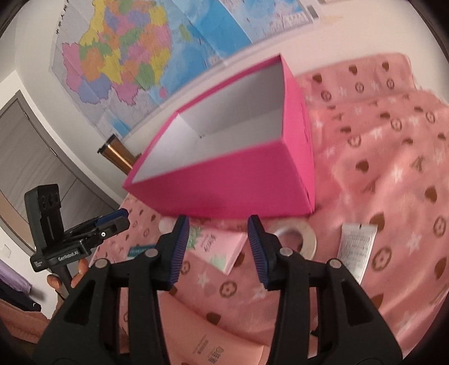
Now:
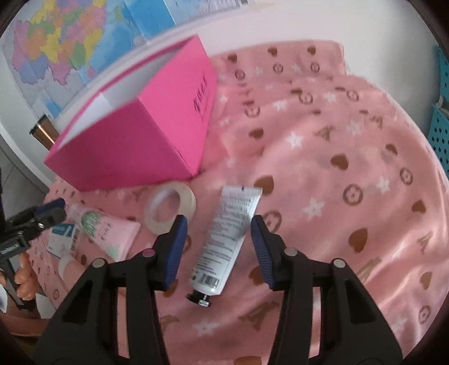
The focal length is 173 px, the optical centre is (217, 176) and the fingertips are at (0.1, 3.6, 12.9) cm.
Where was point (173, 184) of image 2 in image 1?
[291, 222]
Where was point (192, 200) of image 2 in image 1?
[314, 239]
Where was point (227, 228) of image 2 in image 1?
[353, 267]
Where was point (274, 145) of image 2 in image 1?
[383, 181]
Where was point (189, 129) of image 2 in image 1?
[307, 164]
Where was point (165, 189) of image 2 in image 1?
[283, 227]
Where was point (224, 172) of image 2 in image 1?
[342, 209]
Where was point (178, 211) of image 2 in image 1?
[301, 250]
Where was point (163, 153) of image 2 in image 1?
[290, 192]
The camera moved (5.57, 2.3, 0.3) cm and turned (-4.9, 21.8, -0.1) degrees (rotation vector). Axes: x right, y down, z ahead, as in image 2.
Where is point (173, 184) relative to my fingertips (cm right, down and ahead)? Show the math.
Match in image 1: (291, 222)
Lens distortion: too large to triangulate
Depth ≈ 17.7 cm
Right of the camera ≈ -4.7 cm
Down from the camera ≈ 0.9 cm
Offset = (right, down, depth) − fingertips = (-4.7, 0.9, 17.7) − (0.1, 3.6, 12.9) = (-4.8, -2.7, 4.8) cm
Between the fingers? no
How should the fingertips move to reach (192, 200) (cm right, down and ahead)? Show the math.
Match in image 1: (314, 239)
Lens distortion: too large to triangulate
Depth ≈ 15.6 cm
Right of the camera = (x − centre x) × depth ÷ focal length = (192 − 217) × 15.6 ÷ 173 = -2.3 cm
Down from the camera = (y − centre y) × depth ÷ focal length = (200 − 176) × 15.6 ÷ 173 = 2.2 cm
Offset = (right, down, depth) − fingertips = (-2.3, 2.2, 15.6) − (0.1, 3.6, 12.9) = (-2.4, -1.4, 2.7) cm
Between the fingers? no
